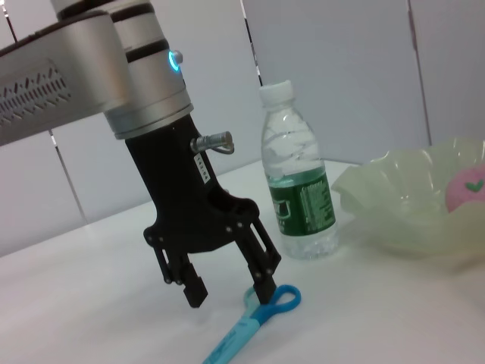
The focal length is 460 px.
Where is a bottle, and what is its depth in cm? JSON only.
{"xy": [296, 177], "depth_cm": 43.5}
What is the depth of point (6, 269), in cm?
67.6
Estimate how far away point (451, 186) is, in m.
0.453
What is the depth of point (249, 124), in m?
0.918
